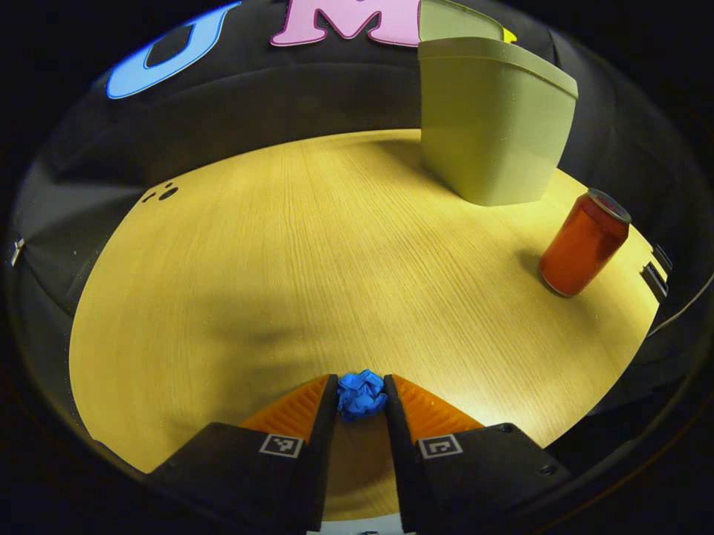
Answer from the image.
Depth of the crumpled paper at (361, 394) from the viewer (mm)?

Roughly 112mm

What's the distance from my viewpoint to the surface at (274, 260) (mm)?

Roughly 225mm

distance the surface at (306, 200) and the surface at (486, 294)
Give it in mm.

Roughly 248mm

